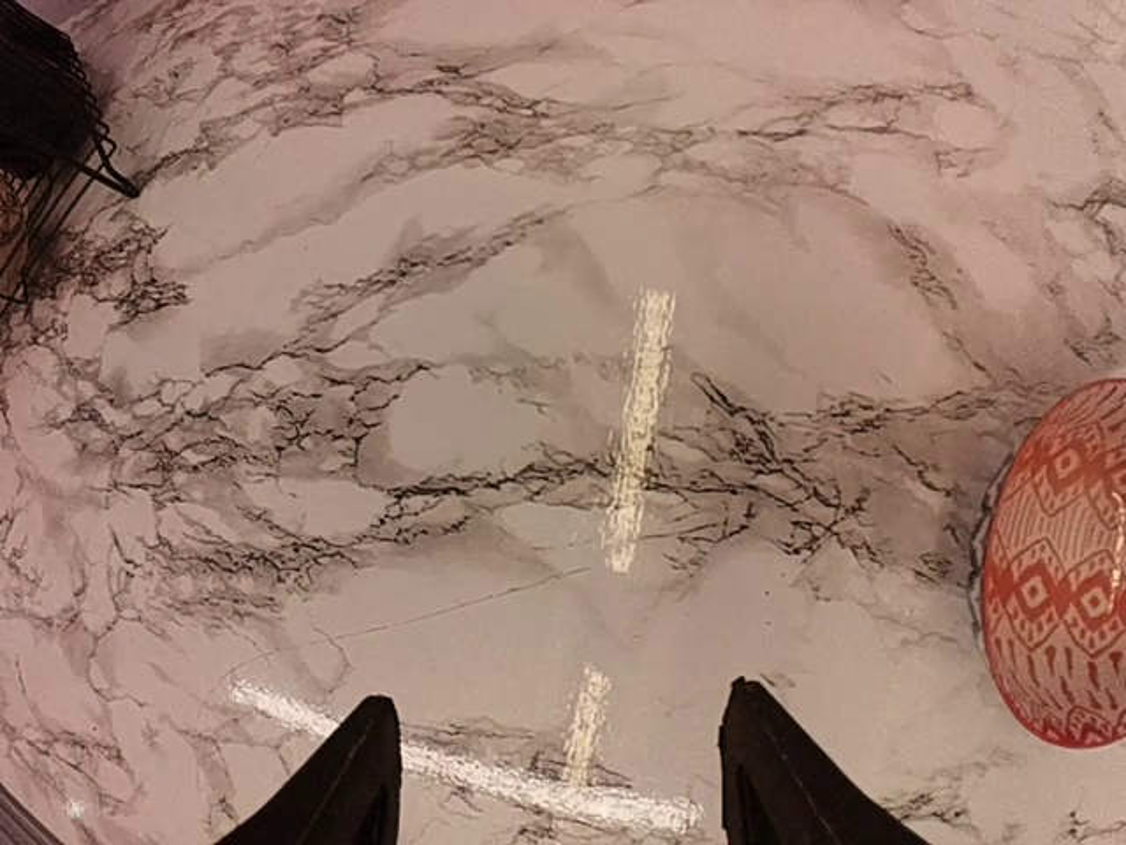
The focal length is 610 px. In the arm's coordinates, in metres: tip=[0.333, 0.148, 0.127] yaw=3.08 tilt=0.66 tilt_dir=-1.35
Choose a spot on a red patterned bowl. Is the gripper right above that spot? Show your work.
Red patterned bowl: pixel (1052, 580)
Going straight down, the gripper lands at: (623, 617)
Error right in the picture ~ 0.167 m
Error up in the picture ~ 0.001 m
Picture right, in the arm's axes = (cos(yaw), sin(yaw)) = (cos(3.08), sin(3.08)) = (-0.998, 0.062)
Picture up, in the arm's axes = (-sin(yaw), cos(yaw)) = (-0.062, -0.998)
Move = error right * picture right + error up * picture up = 0.167 * (-0.998, 0.062) + 0.001 * (-0.062, -0.998) = (-0.167, 0.009) m
Goal = tip + move = (0.333, 0.148) + (-0.167, 0.009) = (0.166, 0.157) m
Distance to move = sqrt((-0.167)**2 + 0.009**2) = 0.167 m
Lined up (within 0.02 m)? 0.167 >= 0.02, so no
